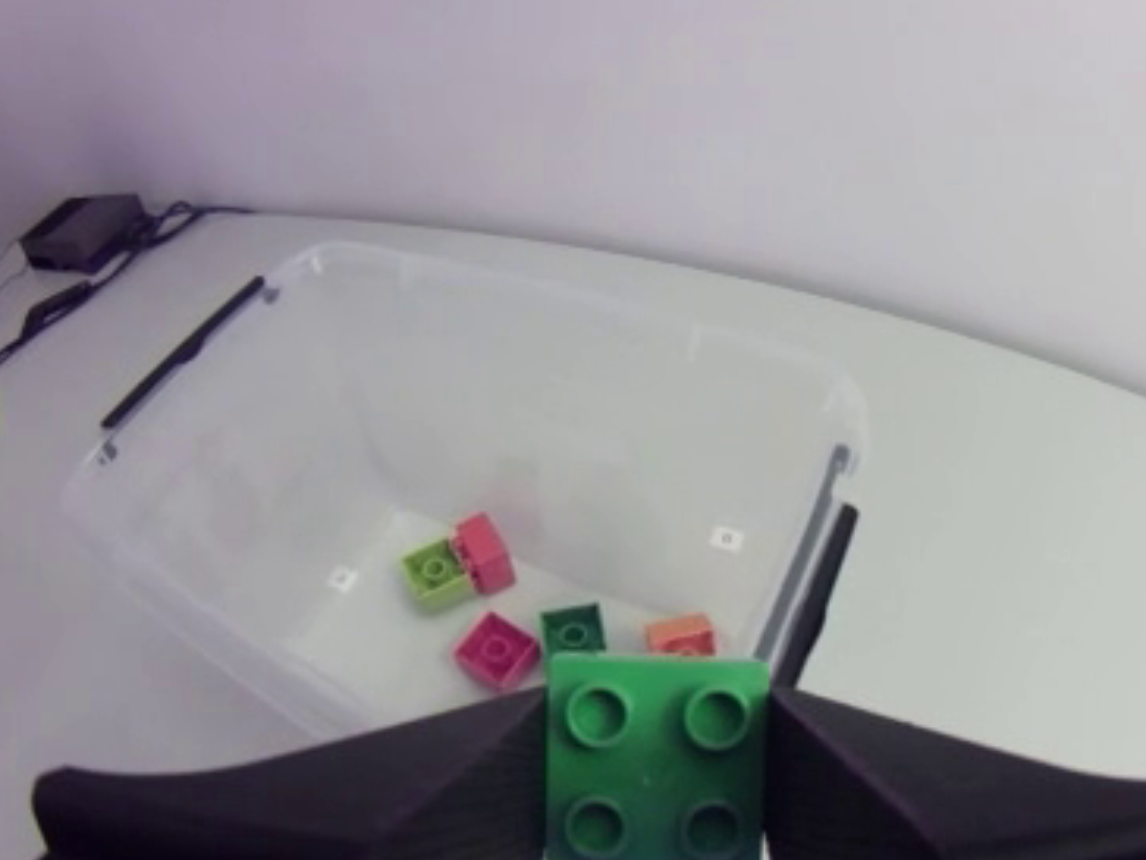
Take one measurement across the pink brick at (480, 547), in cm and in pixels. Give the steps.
Actual span ≈ 4.1 cm
Opposite edges: (466, 523), (504, 588)
Span in the image = √((504 - 466)² + (588 - 523)²) = 75 px
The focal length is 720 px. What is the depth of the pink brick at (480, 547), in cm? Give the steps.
Depth = focal length · actual span / span in the image = 720 · 4.1 / 75 = 39.4 cm
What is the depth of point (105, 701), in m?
0.340
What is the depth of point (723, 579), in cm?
34.2
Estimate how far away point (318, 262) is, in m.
0.309
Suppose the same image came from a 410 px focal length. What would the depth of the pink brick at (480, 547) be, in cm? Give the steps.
Depth = focal length · actual span / span in the image = 410 · 4.1 / 75 = 22.4 cm
